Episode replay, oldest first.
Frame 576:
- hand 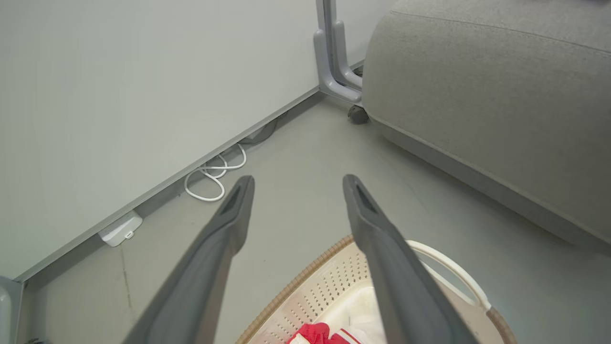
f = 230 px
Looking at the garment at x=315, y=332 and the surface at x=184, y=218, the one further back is the surface at x=184, y=218.
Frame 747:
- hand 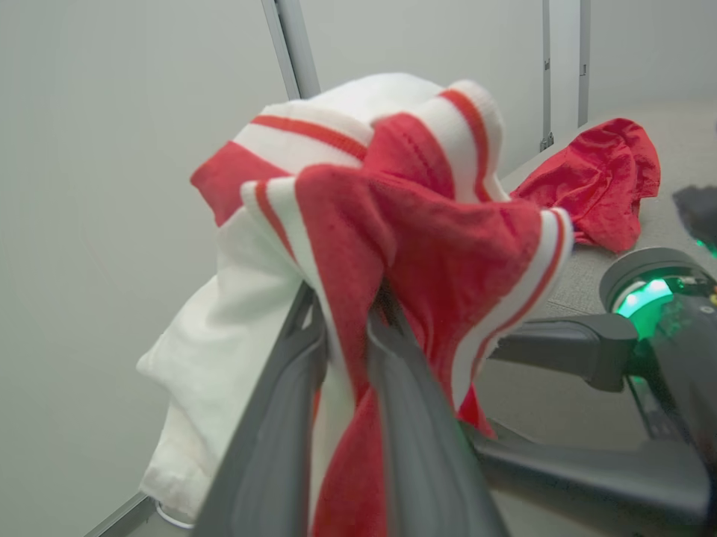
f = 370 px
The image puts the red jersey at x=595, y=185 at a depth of 438 millimetres.
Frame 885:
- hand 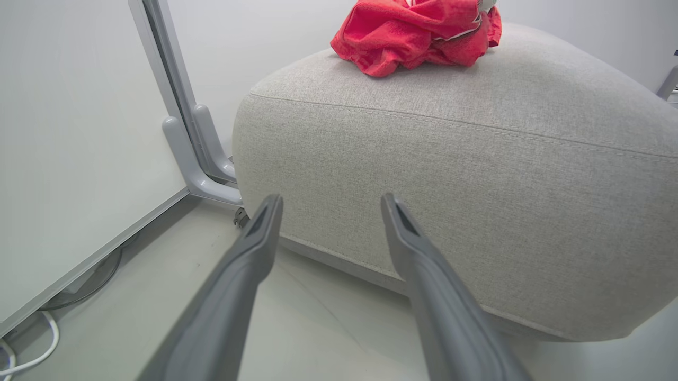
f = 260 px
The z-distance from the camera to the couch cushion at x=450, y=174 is 248 millimetres.
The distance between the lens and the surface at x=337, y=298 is 458 millimetres.
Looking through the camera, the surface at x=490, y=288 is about 286 millimetres away.
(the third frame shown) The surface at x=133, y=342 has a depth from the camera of 398 millimetres.
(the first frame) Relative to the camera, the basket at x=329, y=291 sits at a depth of 377 millimetres.
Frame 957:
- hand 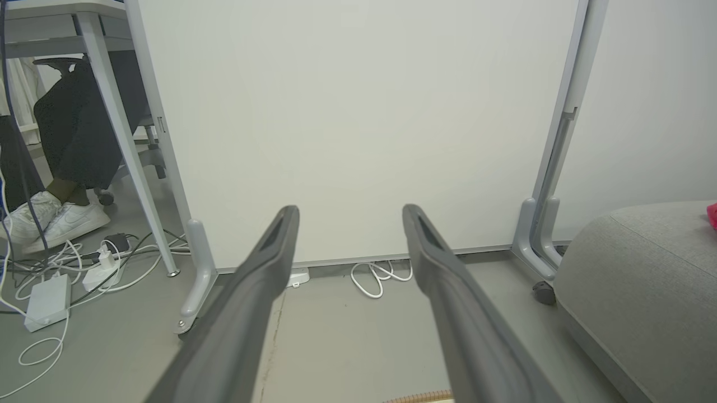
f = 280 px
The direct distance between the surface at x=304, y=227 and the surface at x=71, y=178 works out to 1095 millimetres.
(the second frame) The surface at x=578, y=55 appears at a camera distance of 1277 millimetres.
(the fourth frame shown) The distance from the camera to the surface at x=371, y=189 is 739 millimetres.
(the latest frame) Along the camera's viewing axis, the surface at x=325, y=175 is 709 millimetres out.
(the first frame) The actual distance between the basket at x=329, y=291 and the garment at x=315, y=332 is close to 67 millimetres.
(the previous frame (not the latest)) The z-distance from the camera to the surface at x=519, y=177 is 226 millimetres.
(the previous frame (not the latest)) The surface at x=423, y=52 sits 277 millimetres from the camera.
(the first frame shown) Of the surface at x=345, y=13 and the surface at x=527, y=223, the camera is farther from the surface at x=345, y=13.
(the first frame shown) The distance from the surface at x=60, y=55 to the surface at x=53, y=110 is 99 millimetres.
